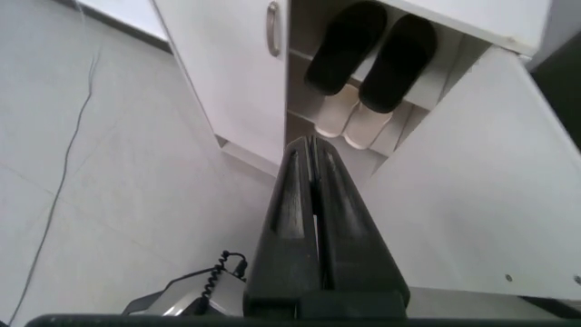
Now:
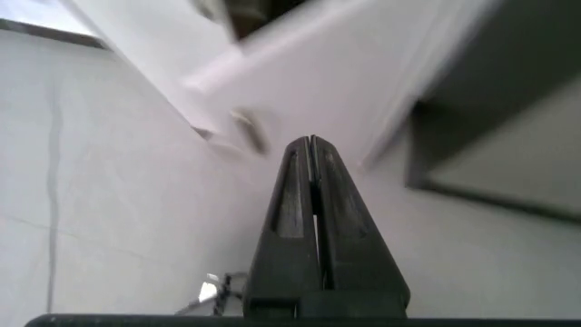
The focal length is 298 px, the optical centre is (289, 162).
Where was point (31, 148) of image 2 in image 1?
[57, 116]
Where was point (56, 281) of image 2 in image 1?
[47, 246]
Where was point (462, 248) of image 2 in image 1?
[434, 299]
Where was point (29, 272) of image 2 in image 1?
[23, 232]
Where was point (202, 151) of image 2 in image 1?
[216, 156]
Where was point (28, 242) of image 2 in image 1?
[30, 202]
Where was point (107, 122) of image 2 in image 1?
[134, 109]
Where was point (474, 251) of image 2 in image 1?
[445, 304]
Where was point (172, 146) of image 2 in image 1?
[188, 145]
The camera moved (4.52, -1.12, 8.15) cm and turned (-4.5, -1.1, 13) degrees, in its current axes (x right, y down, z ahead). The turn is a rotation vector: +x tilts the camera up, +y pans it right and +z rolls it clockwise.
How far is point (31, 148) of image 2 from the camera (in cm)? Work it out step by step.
Same point in image 1: (57, 116)
Lens distortion: small
Without the rotation = (57, 116) rotated by (4.5, 1.1, -13) degrees = (57, 146)
Disparity in x = 57 - 31 = 26 px
Pixels from centre = 57 - 289 = -232 px
Depth = (focal length * move right - pixels from centre * move ahead) / disparity = (298 * 4.52 - (-232) * 8.15) / 26 = (1346.96 - (-1890.8)) / 26 = 3237.76 / 26 = 124.5 cm
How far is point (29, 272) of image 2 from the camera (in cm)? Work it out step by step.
Same point in image 1: (23, 232)
Lens distortion: small
Without the rotation = (23, 232) rotated by (4.5, 1.1, -13) degrees = (58, 262)
Disparity in x = 58 - 29 = 29 px
Pixels from centre = 58 - 289 = -231 px
Depth = (focal length * move right - pixels from centre * move ahead) / disparity = (298 * 4.52 - (-231) * 8.15) / 29 = (1346.96 - (-1882.65)) / 29 = 3229.61 / 29 = 111.4 cm
